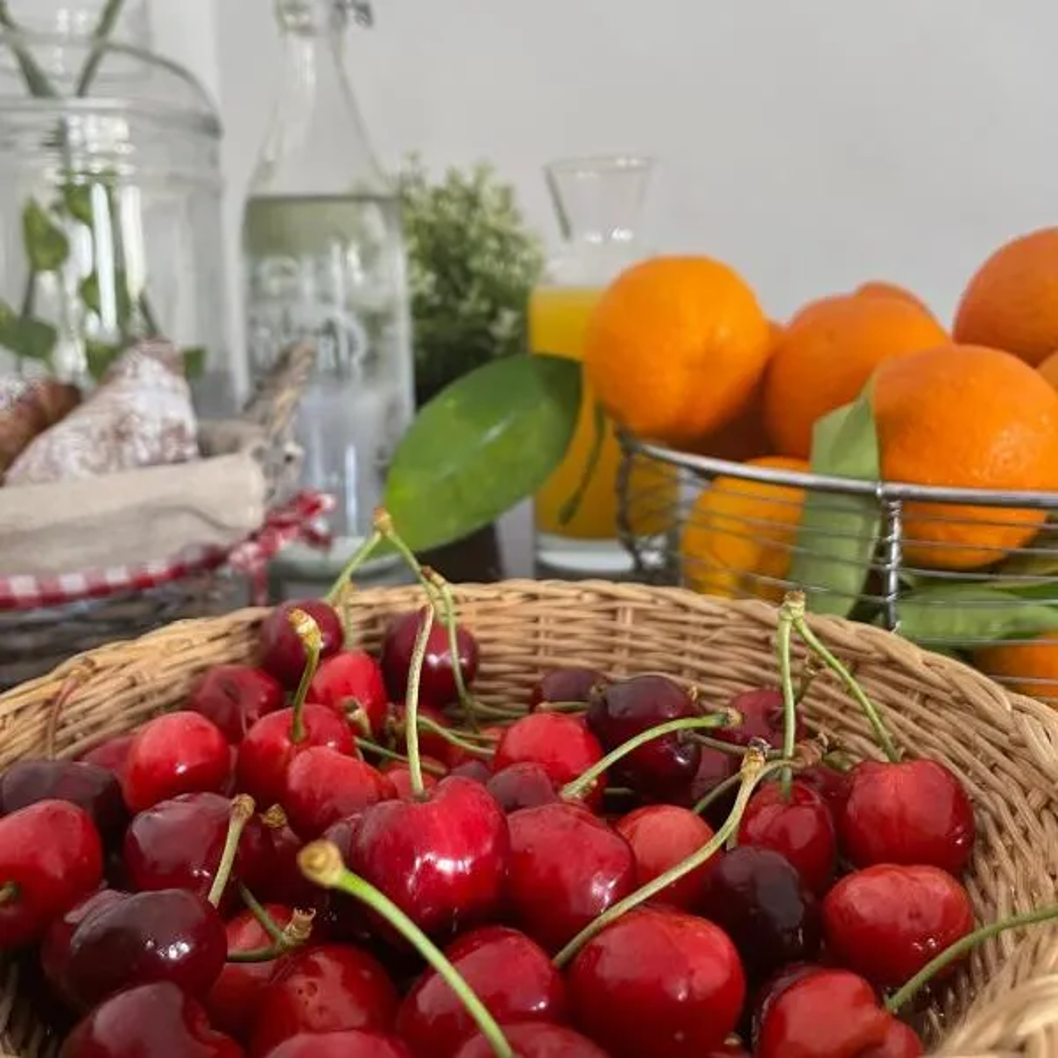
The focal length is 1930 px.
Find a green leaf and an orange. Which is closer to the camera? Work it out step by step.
Green leaf: at (840, 514), depth ≈ 69.1 cm
Orange: at (676, 348), depth ≈ 77.1 cm
Depths: 69.1 < 77.1
Closer: green leaf
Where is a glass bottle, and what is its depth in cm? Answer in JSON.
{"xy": [561, 332], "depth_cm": 92.8}
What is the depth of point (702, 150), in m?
1.085
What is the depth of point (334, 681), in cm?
63.8
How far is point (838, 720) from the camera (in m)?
0.642
